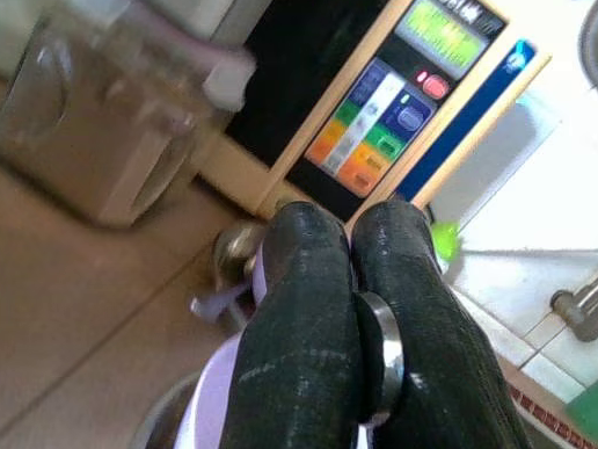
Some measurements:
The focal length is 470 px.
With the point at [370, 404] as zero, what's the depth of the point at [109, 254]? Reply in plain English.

The point at [109, 254] is more remote from the camera than the point at [370, 404] by 251 millimetres.

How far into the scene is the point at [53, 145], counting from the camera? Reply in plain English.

Seen from the camera, the point at [53, 145] lies at a depth of 297 millimetres.

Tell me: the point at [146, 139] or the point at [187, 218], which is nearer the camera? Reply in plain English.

Comparing the point at [146, 139] and the point at [187, 218], the smaller distance from the camera belongs to the point at [146, 139].

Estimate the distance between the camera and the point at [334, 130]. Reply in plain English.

From where the picture was taken, the point at [334, 130] is about 401 millimetres away.

